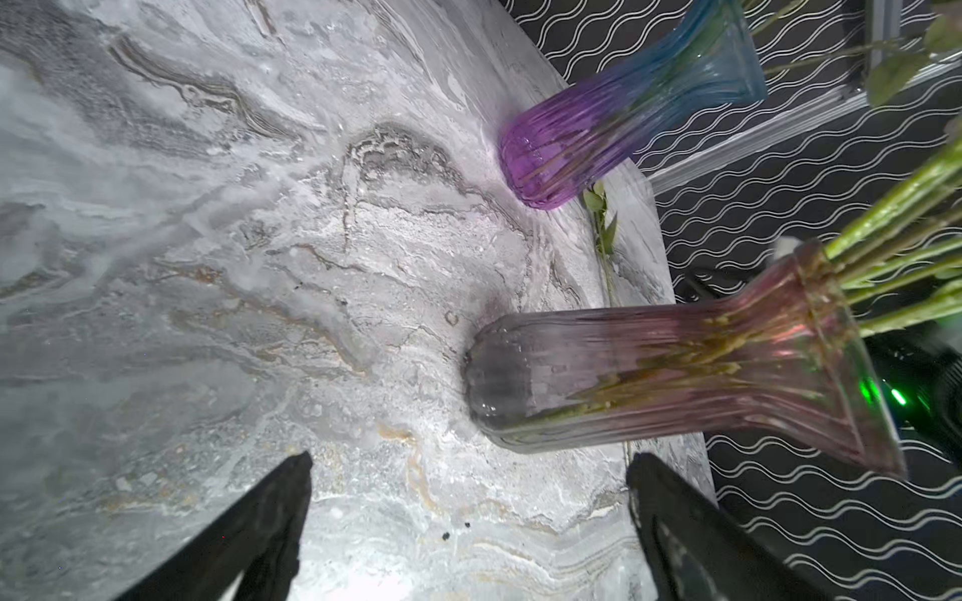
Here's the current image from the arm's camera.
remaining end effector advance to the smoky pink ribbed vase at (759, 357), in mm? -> It's 54 mm.
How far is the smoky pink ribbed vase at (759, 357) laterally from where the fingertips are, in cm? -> Around 12.4 cm to the right.
